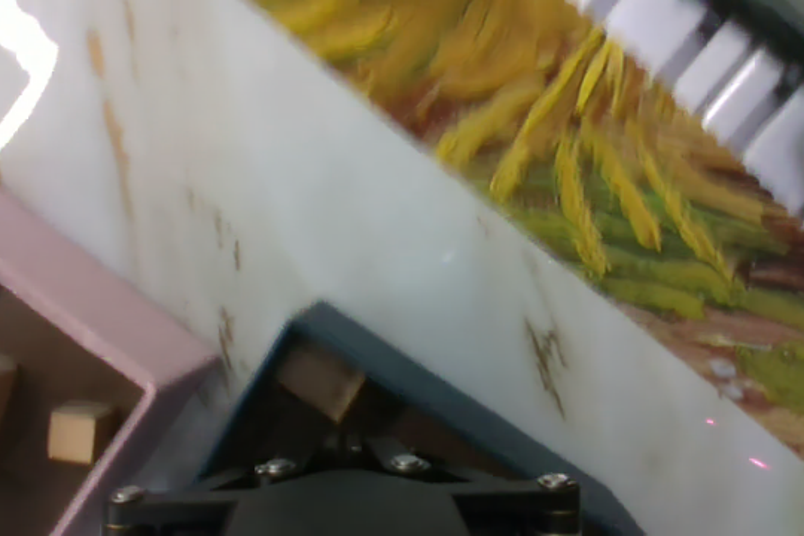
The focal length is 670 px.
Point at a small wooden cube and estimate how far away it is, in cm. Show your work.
Location: (84, 423)
Edges: (79, 463), (85, 403)
Size in pixels = √((85 − 79)² + (463 − 403)²) = 60 px
Real size ≈ 2.5 cm
Depth = focal length × real size / size in pixels = 670 × 2.5 / 60 = 27.9 cm
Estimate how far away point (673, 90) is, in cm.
27.7
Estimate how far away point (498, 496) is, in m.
0.12
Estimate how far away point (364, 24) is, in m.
0.28
